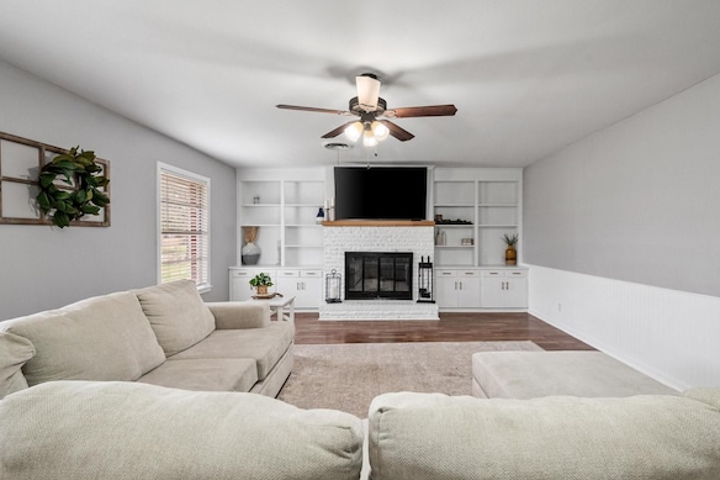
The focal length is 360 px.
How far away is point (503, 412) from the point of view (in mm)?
697

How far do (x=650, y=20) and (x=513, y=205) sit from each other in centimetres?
472

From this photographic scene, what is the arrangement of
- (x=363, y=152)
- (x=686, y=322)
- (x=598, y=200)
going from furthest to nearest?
(x=363, y=152)
(x=598, y=200)
(x=686, y=322)

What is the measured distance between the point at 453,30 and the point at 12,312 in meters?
3.48

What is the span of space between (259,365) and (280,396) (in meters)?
0.53

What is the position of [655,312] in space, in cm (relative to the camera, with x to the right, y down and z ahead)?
(271, 67, 327)

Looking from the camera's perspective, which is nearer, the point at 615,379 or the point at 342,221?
the point at 615,379

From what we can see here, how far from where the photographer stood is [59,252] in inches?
113

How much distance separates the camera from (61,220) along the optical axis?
2766 mm

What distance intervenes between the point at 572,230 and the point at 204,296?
17.6 feet

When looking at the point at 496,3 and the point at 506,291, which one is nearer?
the point at 496,3

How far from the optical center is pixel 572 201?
15.8 ft

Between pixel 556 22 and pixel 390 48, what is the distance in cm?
98

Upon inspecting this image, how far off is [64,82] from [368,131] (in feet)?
7.93

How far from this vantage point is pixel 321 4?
1916 mm

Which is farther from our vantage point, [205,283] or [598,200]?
[205,283]

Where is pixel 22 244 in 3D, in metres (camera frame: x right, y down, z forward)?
(-2.43, 0.04, 2.56)

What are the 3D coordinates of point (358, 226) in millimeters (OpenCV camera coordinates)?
(-30, -233, 6210)

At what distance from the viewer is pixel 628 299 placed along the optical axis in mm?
3655

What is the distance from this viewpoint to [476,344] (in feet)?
14.1

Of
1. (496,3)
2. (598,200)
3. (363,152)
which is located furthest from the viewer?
(363,152)

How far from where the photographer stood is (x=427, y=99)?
10.6ft

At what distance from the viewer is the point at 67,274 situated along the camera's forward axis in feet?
9.63
